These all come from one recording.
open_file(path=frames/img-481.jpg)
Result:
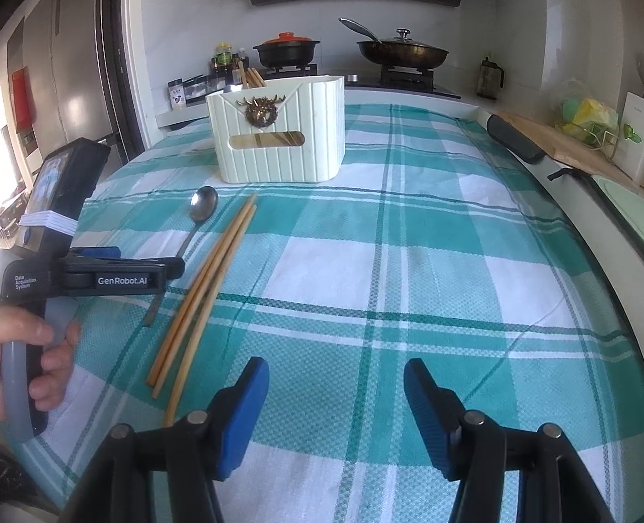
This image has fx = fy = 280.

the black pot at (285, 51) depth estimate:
788 millimetres
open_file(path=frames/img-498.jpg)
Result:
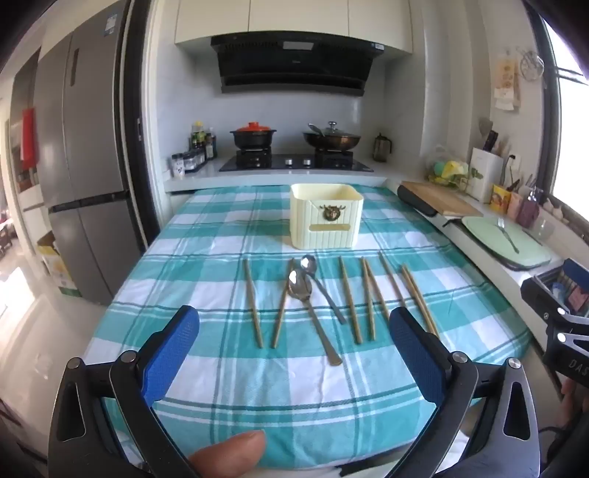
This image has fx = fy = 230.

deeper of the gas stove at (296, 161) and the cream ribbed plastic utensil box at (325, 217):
the gas stove
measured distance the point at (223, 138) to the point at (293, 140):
462 millimetres
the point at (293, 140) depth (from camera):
1384 millimetres
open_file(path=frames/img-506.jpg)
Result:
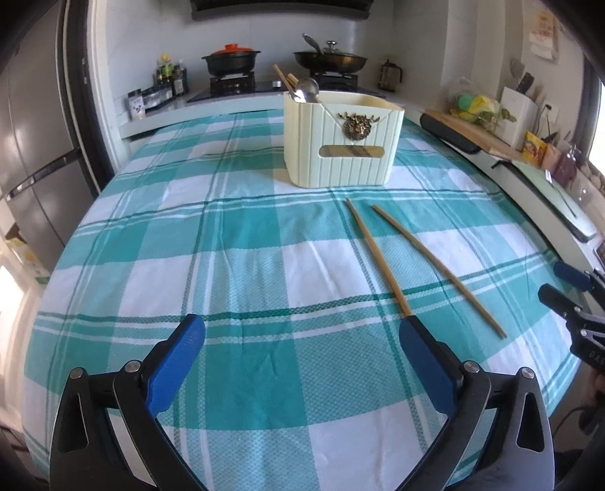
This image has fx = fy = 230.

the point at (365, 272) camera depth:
224 millimetres
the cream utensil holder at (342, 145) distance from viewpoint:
288 millimetres
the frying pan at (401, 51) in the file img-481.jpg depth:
677 millimetres
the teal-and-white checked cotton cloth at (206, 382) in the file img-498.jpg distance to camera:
247 millimetres
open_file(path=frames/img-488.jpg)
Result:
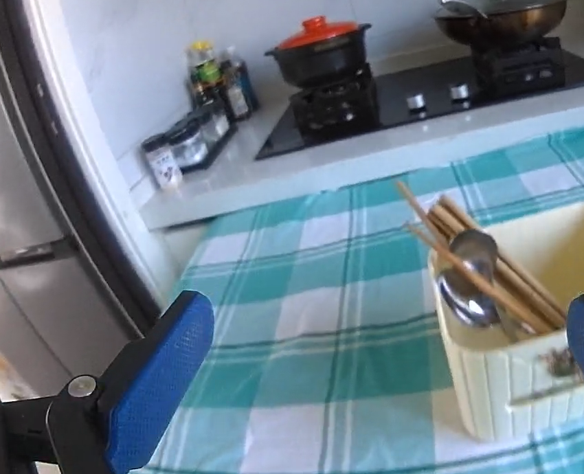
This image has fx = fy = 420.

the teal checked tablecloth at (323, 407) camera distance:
382 millimetres
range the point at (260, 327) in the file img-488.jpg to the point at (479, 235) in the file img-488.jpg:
308 millimetres
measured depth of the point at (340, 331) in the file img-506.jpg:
181 millimetres
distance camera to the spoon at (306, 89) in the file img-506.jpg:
289 millimetres
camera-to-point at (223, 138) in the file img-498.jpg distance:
1324 millimetres
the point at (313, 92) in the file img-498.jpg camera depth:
1224 millimetres
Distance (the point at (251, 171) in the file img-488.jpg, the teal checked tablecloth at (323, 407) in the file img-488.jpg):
514 millimetres
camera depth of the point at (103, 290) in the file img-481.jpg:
135 millimetres
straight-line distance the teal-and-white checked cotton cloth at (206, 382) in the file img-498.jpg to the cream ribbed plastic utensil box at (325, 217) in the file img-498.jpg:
396 millimetres
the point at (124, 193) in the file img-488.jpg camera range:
797 millimetres
